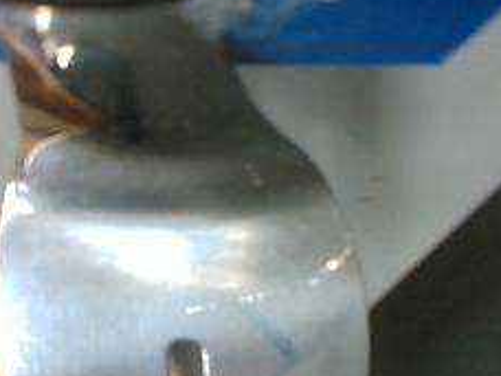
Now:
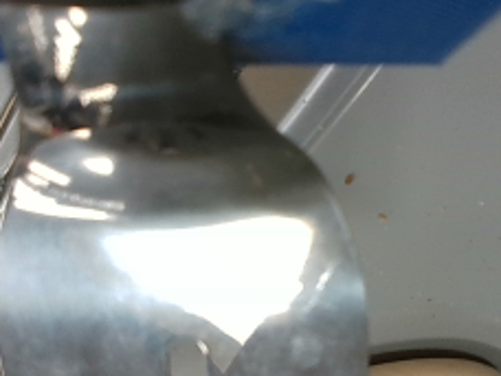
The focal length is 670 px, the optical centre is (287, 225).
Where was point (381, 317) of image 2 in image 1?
out of view
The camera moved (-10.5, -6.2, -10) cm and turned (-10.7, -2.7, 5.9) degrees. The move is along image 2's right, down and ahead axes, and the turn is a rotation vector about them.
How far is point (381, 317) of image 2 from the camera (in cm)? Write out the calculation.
Same point in image 1: out of view, so can't triangulate
Depth ≈ 22.0 cm
